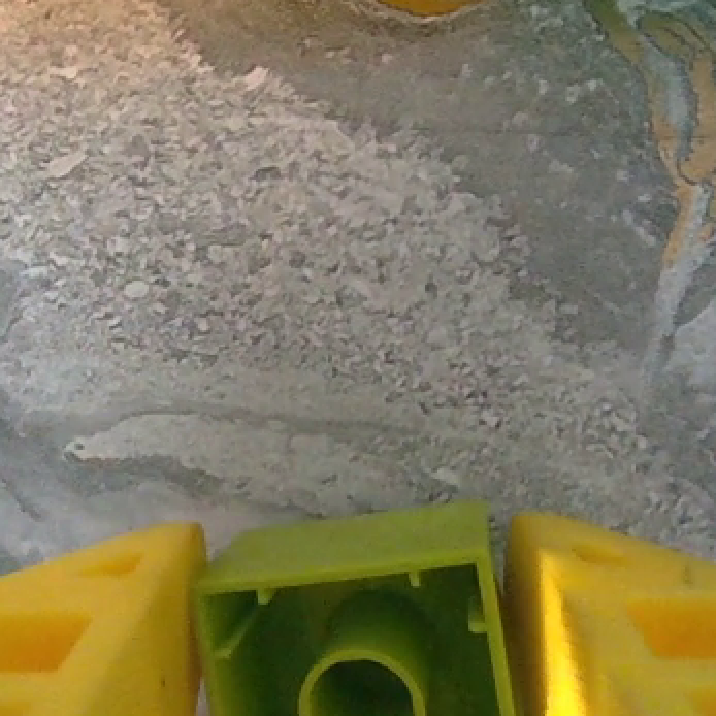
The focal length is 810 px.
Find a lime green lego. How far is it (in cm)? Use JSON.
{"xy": [349, 632], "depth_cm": 8.1}
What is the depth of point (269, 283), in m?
0.108
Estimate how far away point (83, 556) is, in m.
0.080
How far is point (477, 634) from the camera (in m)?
0.088
